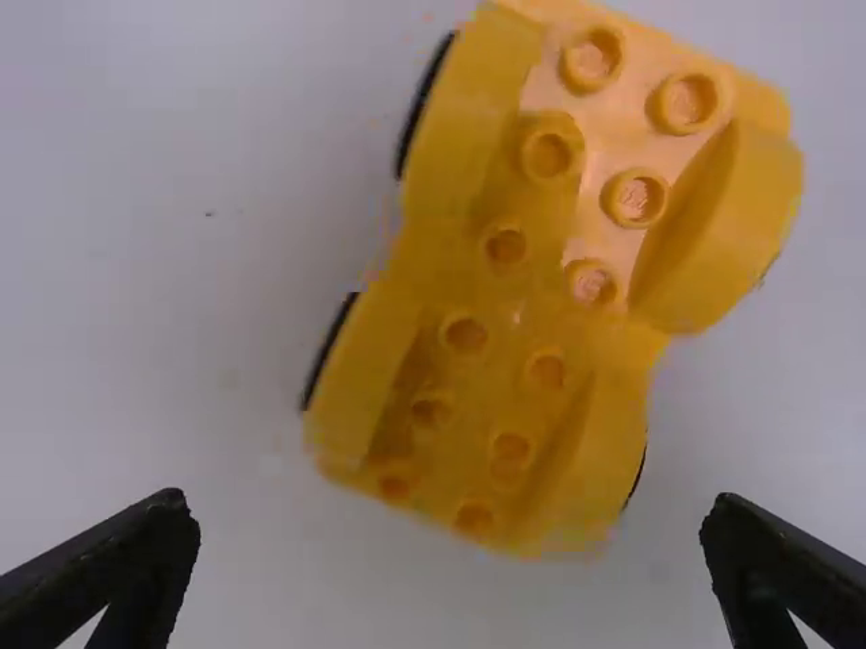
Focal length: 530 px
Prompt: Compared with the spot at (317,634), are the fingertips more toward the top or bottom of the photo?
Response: top

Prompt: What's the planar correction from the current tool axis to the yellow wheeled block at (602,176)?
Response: right: 23 mm and up: 59 mm

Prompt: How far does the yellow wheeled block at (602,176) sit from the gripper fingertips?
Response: 64 mm

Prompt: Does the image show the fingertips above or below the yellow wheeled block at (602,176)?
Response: below

